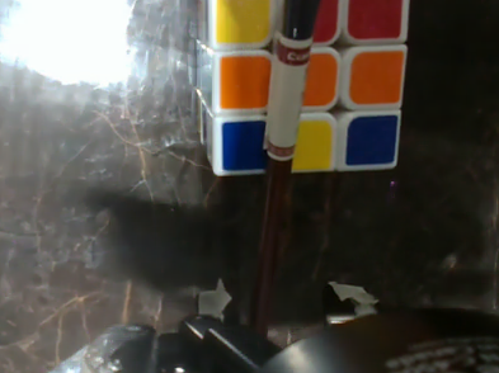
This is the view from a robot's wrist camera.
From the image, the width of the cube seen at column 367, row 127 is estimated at 1.8 centimeters.
